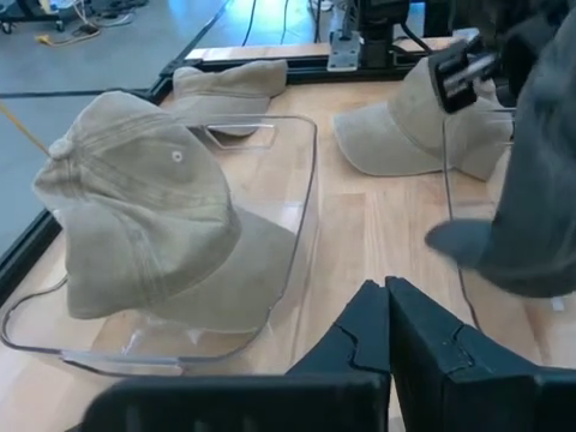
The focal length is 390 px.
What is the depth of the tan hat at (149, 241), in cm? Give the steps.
Real span: about 18.6 cm
Opposite edges: (53, 145), (239, 331)
Apparent span = sqrt((239 - 53)^2 + (331 - 145)^2) = 263 px
Distance from the camera = focal length * real span / apparent span = 390 * 18.6 / 263 = 27.6 cm
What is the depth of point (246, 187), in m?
0.482
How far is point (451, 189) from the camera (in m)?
0.454
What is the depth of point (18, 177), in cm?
208.1
